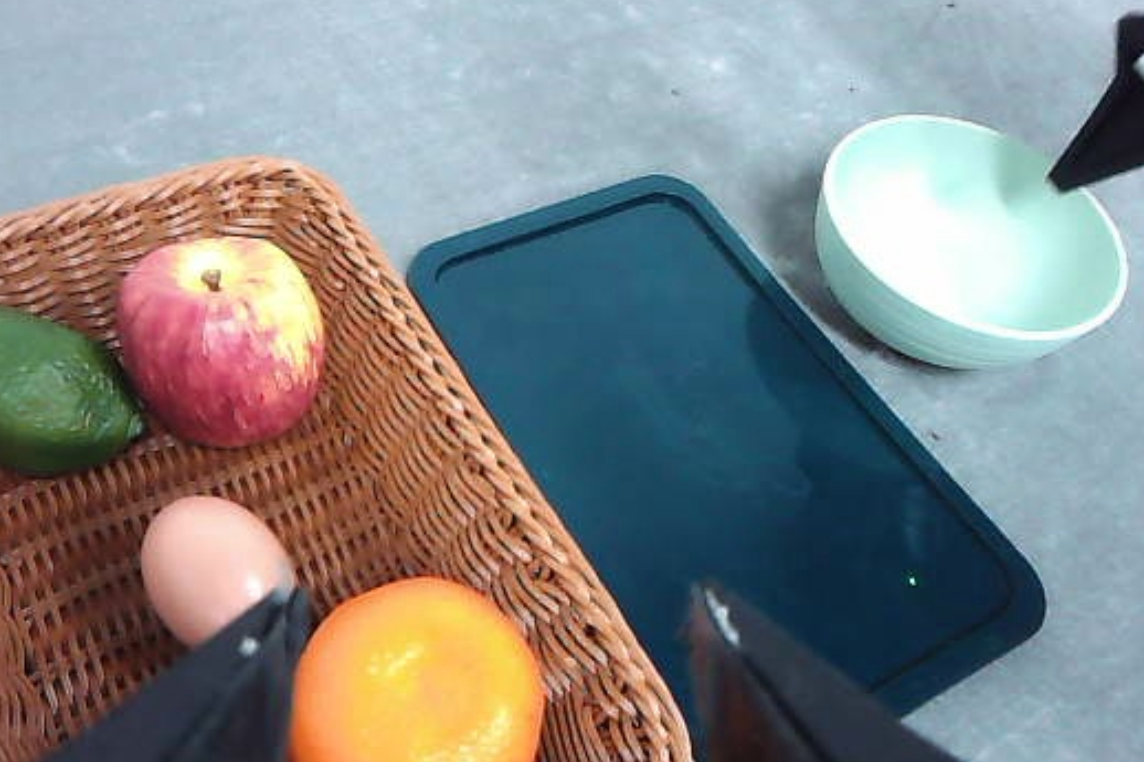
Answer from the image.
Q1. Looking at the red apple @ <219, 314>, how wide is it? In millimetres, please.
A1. 68 mm

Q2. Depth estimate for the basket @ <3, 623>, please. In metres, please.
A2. 0.332 m

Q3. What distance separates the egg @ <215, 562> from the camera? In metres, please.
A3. 0.319 m

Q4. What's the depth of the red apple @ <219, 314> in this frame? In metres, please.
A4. 0.338 m

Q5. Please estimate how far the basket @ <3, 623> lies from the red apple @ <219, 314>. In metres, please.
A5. 0.124 m

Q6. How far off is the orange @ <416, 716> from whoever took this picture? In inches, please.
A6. 11.0 in

